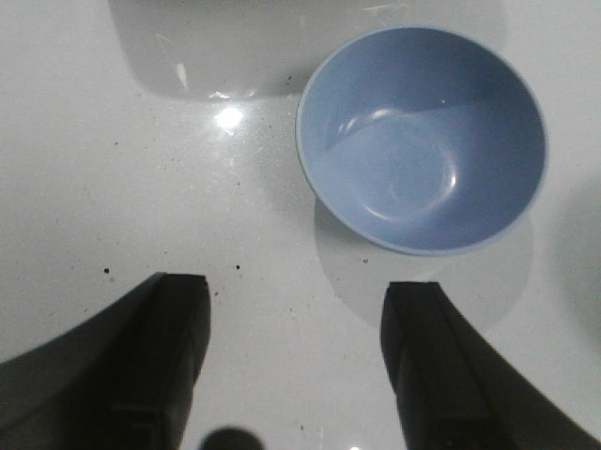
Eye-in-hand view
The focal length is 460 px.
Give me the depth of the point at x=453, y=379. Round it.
approx. 0.08 meters

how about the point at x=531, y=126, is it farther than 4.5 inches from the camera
yep

